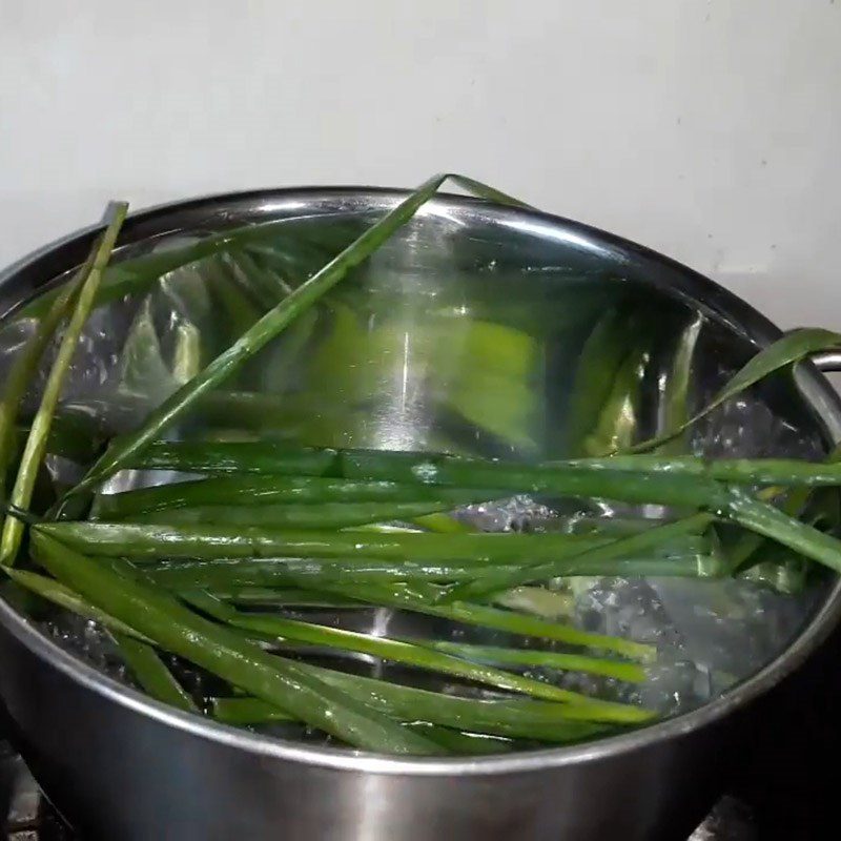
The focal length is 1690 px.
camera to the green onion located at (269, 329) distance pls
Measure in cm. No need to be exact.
The green onion located at (269, 329) sits about 44 cm away.
